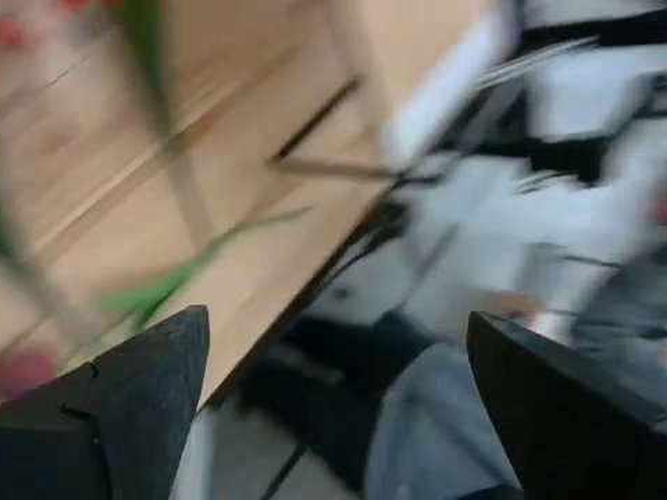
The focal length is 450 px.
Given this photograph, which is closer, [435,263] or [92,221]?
[92,221]

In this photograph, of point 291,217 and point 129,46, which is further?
point 291,217

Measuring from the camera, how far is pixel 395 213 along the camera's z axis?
57.4cm

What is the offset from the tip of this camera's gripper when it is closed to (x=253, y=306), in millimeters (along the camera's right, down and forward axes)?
(-88, 39, 359)

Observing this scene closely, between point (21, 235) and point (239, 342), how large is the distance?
9.21 inches

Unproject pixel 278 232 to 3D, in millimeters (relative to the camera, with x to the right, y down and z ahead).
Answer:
(-59, -18, 474)

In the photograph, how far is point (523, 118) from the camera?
860 mm

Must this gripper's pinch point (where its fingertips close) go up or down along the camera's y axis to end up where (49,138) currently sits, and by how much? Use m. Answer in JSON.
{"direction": "up", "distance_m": 0.096}

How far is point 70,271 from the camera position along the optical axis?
0.322 meters

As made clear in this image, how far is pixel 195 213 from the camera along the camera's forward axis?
0.391 metres

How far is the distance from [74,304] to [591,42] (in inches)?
30.42

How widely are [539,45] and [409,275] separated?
5.863 ft

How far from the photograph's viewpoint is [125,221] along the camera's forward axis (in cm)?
34.6

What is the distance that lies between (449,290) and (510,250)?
1.268ft

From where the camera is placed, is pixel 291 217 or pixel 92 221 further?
pixel 291 217

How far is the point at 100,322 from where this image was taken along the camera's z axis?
348mm

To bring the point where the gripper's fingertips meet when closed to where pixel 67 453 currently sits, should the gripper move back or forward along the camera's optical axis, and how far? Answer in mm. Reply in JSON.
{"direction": "back", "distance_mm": 59}

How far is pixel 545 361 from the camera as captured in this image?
8.1cm

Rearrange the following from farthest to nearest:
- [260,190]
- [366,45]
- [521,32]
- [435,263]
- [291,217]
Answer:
[435,263]
[521,32]
[291,217]
[260,190]
[366,45]

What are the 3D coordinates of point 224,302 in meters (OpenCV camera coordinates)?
(-0.108, 0.051, 0.438)

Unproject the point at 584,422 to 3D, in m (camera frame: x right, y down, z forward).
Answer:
(0.039, 0.027, 0.072)

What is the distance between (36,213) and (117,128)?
0.083 m

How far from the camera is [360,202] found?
56.6 cm

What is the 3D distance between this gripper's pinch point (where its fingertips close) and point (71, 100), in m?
0.289

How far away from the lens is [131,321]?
36.8cm

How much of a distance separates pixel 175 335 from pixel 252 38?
0.373 metres

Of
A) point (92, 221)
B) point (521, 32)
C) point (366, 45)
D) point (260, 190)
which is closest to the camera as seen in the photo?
point (366, 45)
